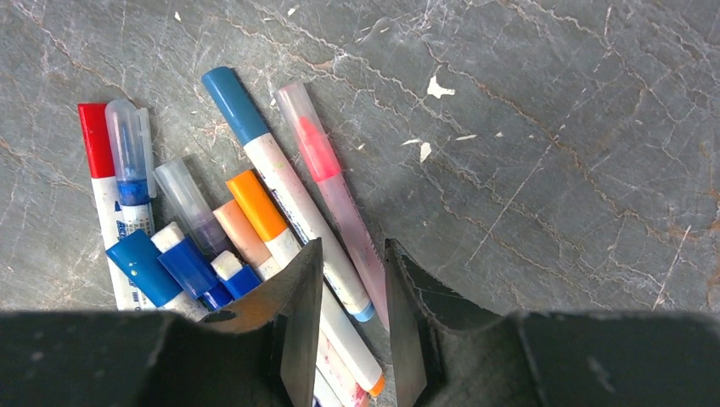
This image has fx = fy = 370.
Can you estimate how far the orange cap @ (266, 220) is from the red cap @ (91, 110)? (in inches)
The distance is about 3.2 inches.
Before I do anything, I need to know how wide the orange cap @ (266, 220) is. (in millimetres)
Close to 12 millimetres.
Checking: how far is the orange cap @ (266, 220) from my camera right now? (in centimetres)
15.5 centimetres or so.
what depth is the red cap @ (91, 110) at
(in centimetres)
The depth is 14.6 centimetres.
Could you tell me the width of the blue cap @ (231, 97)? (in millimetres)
I'd estimate 12 millimetres.
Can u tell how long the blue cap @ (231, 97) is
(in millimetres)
around 30 millimetres
